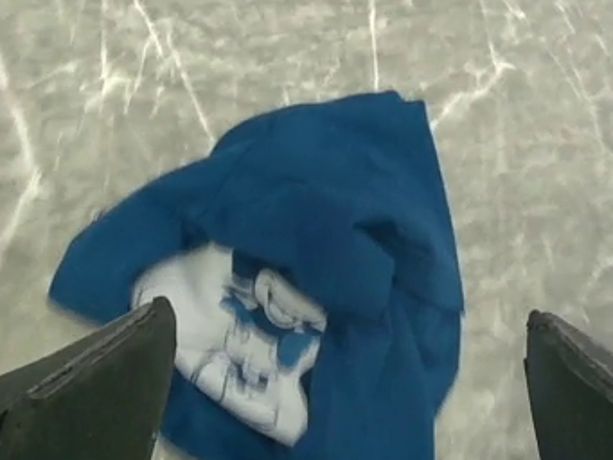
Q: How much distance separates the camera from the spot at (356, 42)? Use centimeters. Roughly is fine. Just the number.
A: 55
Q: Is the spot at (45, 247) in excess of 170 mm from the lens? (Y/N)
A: Y
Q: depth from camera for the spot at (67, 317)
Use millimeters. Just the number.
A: 402
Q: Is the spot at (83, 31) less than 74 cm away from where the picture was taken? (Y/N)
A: Y
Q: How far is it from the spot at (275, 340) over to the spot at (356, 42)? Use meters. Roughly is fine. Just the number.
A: 0.26
